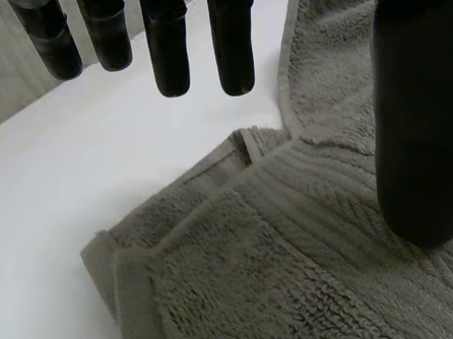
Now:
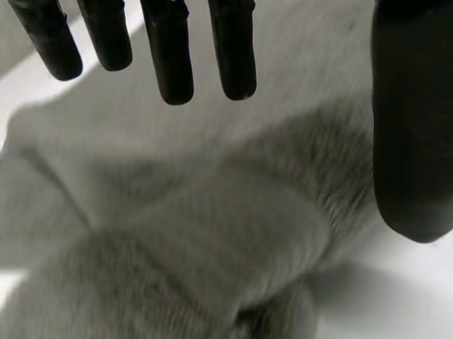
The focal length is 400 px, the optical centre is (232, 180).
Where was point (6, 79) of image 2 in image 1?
out of view
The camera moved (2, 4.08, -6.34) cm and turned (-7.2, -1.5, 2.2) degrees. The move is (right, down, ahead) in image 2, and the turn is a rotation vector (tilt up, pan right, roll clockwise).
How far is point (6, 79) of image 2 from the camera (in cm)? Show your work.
Same point in image 1: out of view, so can't triangulate
Depth: about 55.2 cm
